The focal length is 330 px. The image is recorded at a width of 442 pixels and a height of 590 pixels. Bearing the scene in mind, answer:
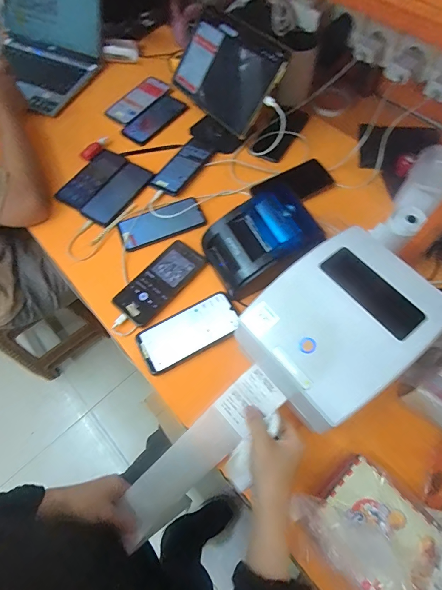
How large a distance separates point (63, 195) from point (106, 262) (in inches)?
7.14

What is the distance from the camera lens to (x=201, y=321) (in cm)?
55.5

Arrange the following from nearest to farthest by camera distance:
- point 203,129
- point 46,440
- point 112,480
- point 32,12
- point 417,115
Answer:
1. point 112,480
2. point 417,115
3. point 203,129
4. point 32,12
5. point 46,440

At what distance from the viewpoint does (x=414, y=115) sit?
61.3cm

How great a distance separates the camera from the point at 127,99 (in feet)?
2.645

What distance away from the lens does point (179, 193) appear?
2.234ft

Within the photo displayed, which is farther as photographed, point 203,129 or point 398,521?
point 203,129

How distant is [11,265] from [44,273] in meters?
0.074

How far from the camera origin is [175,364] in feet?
1.723

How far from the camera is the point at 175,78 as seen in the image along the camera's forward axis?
0.732 m

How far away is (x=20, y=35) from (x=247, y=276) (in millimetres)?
916

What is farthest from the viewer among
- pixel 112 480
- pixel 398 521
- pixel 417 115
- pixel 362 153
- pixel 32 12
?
pixel 32 12

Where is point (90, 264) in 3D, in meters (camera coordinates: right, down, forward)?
(-0.246, -0.057, 0.630)

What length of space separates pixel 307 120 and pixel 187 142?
0.278m

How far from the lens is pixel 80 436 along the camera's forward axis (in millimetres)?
1273

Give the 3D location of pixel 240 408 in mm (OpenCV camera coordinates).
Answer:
(26, 152, 448)

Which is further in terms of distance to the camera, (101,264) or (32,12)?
(32,12)

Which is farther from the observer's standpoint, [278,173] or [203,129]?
[203,129]

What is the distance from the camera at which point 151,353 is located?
53.4 cm

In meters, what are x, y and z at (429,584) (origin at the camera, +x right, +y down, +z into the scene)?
(0.216, 0.300, 0.346)

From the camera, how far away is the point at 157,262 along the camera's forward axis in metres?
0.596

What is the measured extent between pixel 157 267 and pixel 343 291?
0.328 meters

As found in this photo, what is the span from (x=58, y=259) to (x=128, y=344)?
0.738 feet
